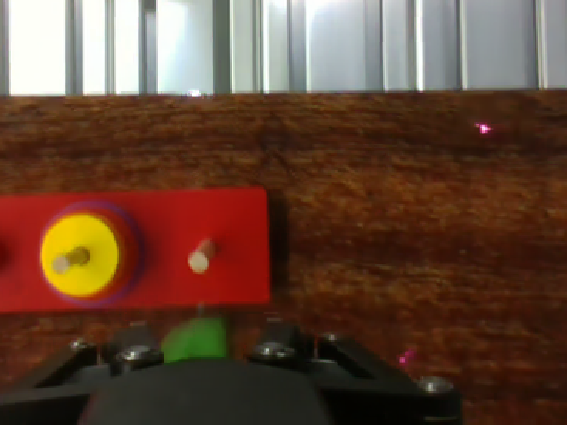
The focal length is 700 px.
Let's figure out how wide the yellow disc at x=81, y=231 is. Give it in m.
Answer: 0.037 m
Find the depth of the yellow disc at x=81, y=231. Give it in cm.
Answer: 32.0 cm
